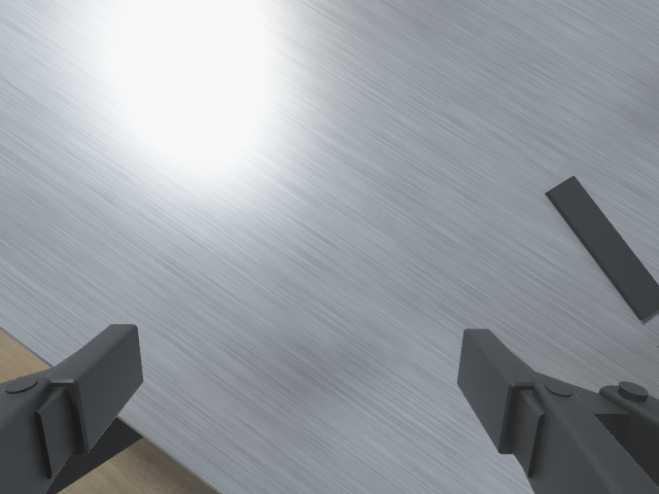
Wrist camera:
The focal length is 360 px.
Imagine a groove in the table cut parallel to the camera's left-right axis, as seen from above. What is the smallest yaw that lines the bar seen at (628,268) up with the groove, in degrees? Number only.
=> 59
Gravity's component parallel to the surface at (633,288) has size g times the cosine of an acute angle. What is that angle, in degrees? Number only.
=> 90
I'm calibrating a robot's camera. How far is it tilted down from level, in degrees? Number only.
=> 77
